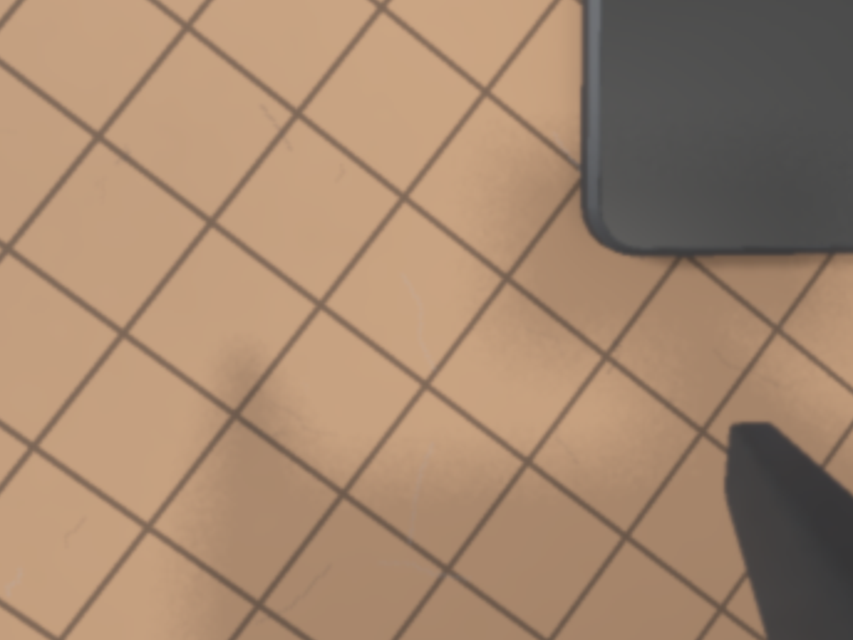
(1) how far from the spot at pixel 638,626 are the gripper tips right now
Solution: 13.9 cm
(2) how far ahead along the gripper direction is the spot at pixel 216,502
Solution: 8.2 cm
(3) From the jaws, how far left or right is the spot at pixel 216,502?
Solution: left 2.9 cm
